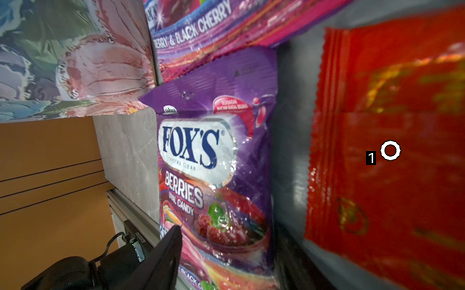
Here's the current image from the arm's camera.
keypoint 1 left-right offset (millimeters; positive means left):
-50
